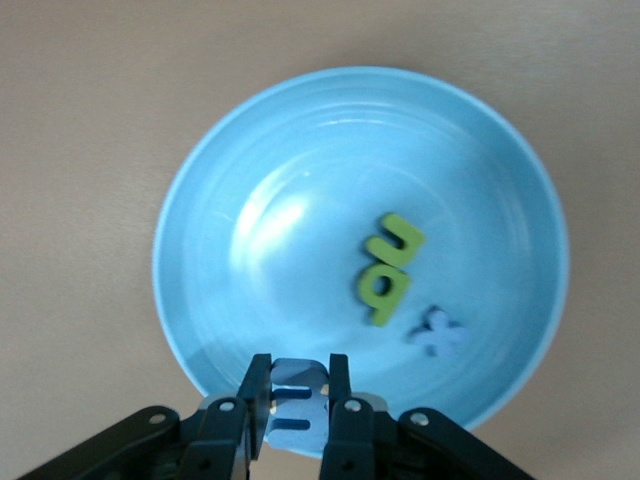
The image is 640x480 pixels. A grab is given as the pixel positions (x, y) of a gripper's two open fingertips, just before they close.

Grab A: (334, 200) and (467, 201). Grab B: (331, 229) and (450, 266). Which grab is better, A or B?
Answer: B

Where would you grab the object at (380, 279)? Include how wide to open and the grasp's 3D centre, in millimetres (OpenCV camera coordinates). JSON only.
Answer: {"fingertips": [[338, 255], [429, 281]], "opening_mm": 51, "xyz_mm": [33, 13, 206]}

